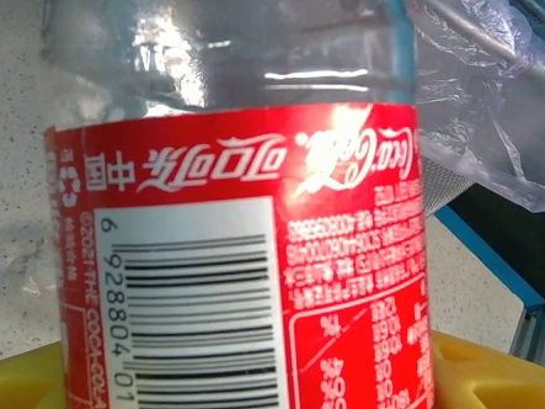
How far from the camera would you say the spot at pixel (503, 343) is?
55.5 cm
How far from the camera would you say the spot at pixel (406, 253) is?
6.4 cm
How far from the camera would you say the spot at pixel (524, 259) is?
67.9 cm
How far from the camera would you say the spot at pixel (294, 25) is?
6.1 cm
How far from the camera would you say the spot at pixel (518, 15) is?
19.0 cm
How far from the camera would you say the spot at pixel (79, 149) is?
5.6 cm
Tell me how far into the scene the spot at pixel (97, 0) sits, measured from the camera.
6.0 cm
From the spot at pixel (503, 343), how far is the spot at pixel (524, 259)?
17.3 cm
